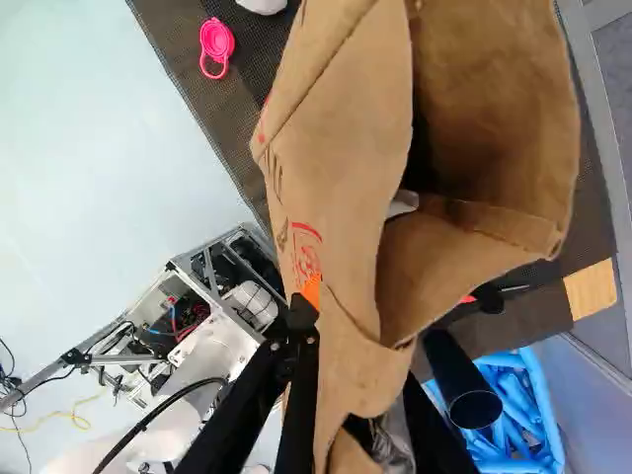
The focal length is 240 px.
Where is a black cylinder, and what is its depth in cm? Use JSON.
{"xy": [472, 402], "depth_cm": 41.6}
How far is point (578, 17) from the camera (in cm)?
33.8
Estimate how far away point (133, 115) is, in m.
1.021
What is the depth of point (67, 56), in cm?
95.9
